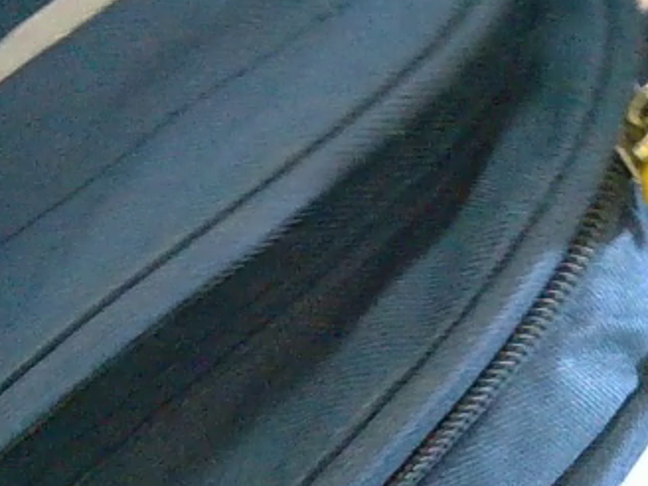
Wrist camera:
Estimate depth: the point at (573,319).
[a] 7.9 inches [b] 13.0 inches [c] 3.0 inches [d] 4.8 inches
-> d
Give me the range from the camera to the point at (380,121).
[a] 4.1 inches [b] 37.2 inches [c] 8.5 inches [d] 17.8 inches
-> a
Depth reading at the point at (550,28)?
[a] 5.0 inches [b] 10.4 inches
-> a
